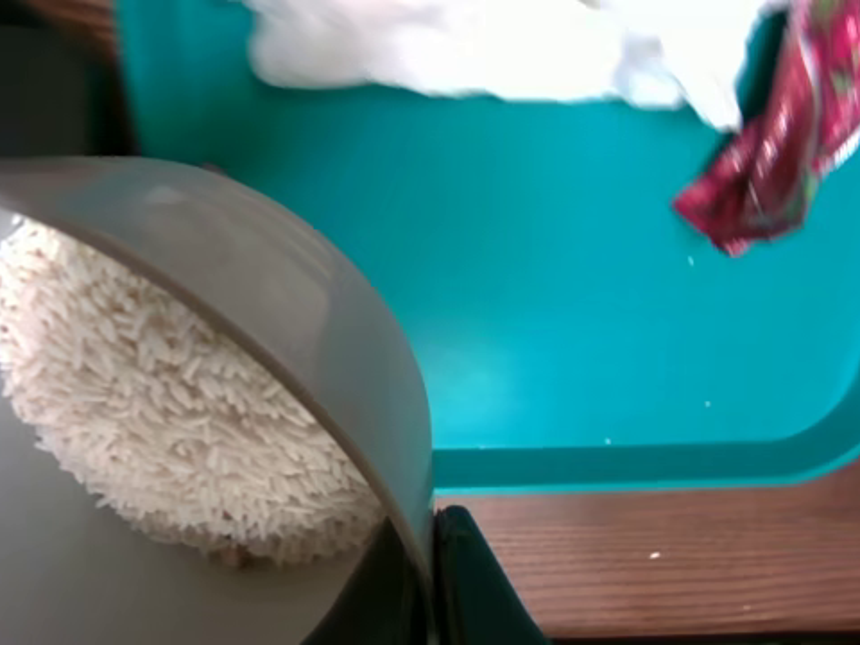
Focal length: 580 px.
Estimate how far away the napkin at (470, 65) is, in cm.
17.7
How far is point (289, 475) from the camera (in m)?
0.119
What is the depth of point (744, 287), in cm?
23.7
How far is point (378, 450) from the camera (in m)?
0.075
